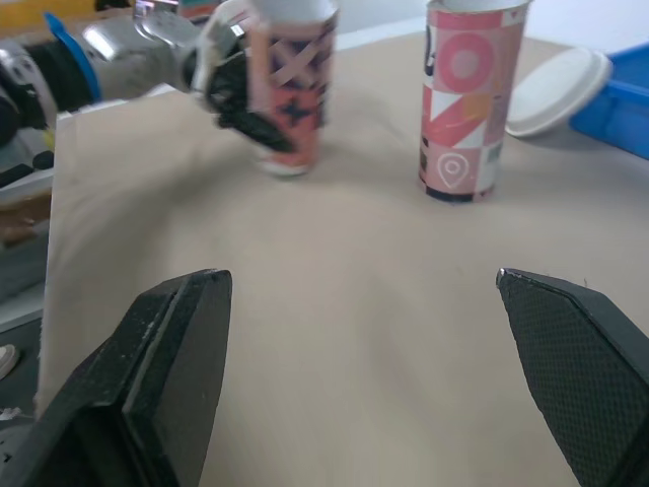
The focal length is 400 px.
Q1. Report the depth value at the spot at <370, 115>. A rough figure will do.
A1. 47 cm

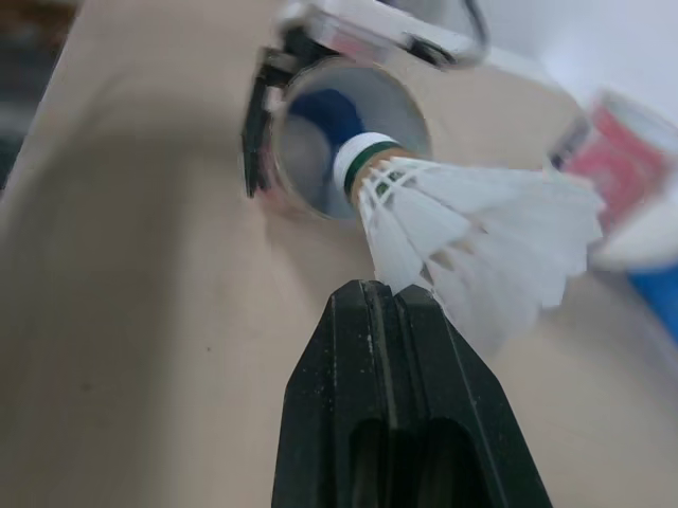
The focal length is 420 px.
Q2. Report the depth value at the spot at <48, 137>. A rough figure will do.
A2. 26 cm

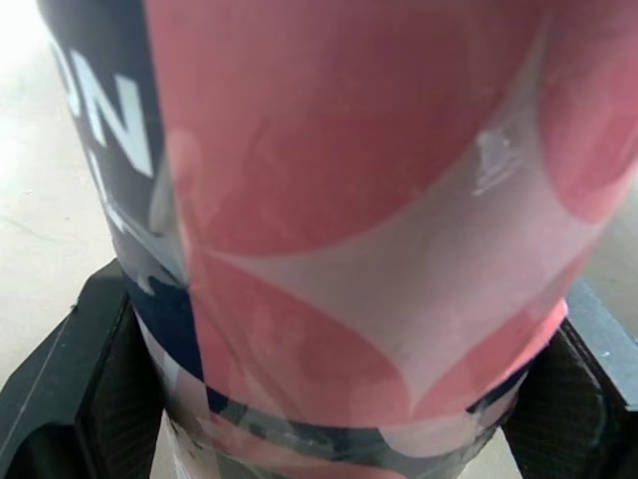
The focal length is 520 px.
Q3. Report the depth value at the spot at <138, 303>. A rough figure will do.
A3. 6 cm

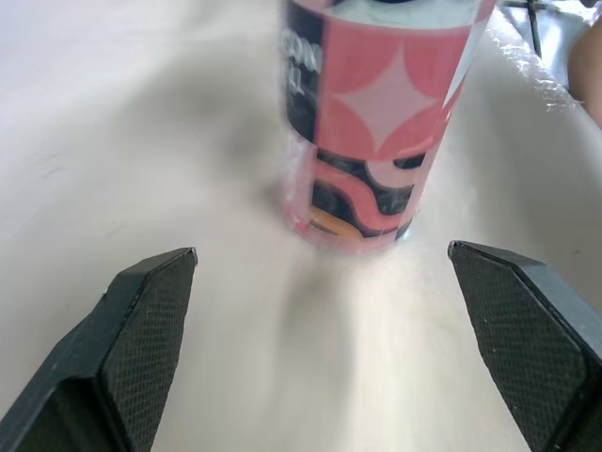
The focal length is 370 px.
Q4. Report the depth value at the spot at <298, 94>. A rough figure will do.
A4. 11 cm

